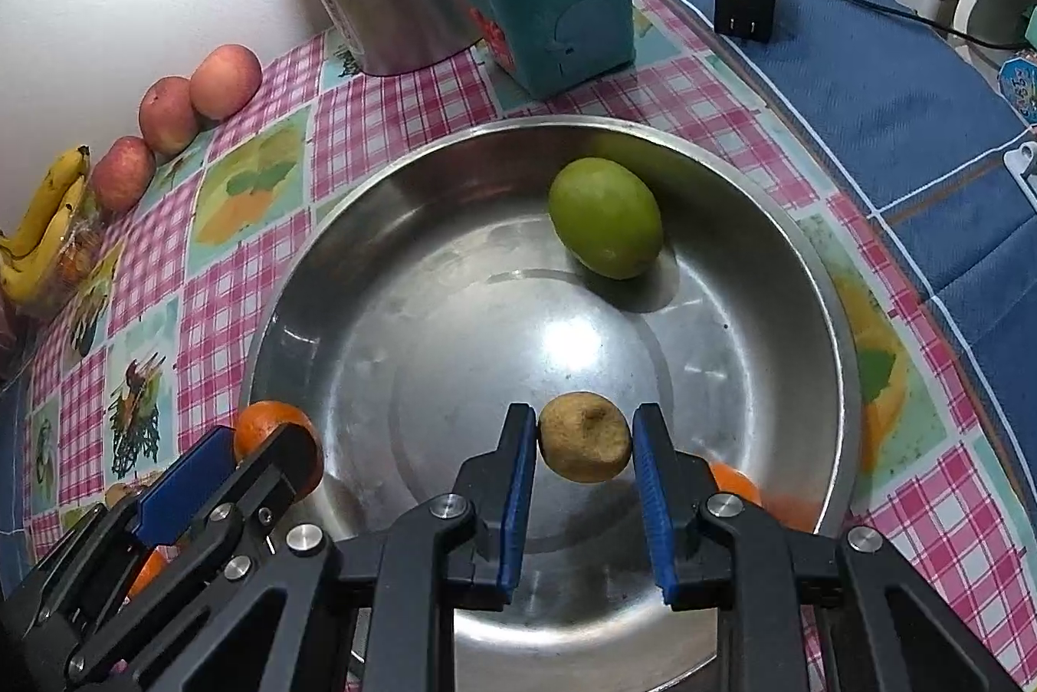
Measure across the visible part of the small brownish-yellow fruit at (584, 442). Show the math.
Physical span ~ 2.5 cm
Endpoints: (584, 390), (584, 483)
Span in pixels = 483 - 390 = 93 px
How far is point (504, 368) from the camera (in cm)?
18.1
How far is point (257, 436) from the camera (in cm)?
12.2
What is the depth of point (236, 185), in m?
0.265
